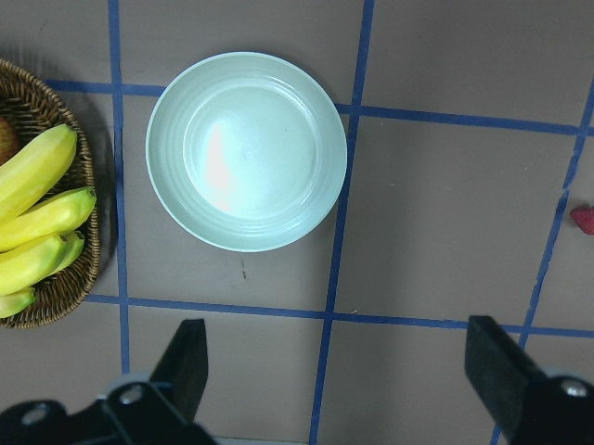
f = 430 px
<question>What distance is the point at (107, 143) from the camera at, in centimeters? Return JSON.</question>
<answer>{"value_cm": 44.8}</answer>
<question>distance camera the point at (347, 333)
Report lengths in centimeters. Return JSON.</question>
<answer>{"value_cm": 52.1}</answer>
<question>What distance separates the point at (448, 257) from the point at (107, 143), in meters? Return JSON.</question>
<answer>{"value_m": 0.389}</answer>
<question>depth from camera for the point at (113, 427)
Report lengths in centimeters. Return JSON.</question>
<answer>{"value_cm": 8.9}</answer>
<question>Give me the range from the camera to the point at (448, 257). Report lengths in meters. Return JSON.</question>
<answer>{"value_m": 0.492}</answer>
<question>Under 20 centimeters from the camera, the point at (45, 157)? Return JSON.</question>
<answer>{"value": false}</answer>
